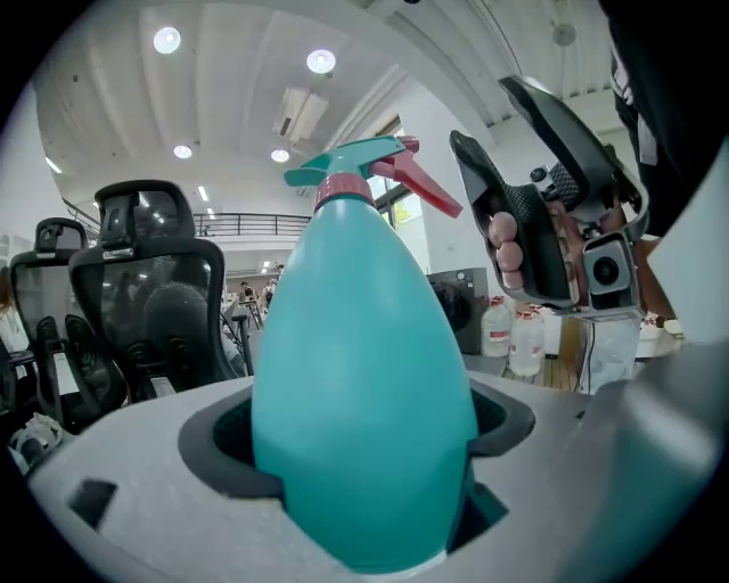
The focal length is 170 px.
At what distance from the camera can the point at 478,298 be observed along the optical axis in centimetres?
148.6

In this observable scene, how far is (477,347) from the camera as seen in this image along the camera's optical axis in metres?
1.48

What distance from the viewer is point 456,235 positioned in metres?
2.20

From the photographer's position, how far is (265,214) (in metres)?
4.97

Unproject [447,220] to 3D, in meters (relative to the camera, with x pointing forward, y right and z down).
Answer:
(2.260, 1.187, -1.033)

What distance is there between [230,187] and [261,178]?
1.06 meters

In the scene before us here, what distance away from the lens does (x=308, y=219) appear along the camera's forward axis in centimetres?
594.2

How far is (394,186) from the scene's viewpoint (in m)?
3.29

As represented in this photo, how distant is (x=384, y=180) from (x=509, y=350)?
150.85 inches

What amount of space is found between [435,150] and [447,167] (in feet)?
1.29

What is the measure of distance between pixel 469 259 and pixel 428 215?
94.0 cm

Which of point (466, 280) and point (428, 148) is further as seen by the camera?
point (428, 148)

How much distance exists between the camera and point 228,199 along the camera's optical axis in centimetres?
419.1

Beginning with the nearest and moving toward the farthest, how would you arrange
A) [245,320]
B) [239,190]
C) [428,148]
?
[245,320] → [428,148] → [239,190]

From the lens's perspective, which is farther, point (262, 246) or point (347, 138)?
point (262, 246)

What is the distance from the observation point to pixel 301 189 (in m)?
5.55

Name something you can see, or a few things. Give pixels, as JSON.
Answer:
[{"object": "teal spray bottle", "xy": [365, 376]}]

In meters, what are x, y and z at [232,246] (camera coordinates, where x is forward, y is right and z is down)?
(4.389, -4.024, -1.363)
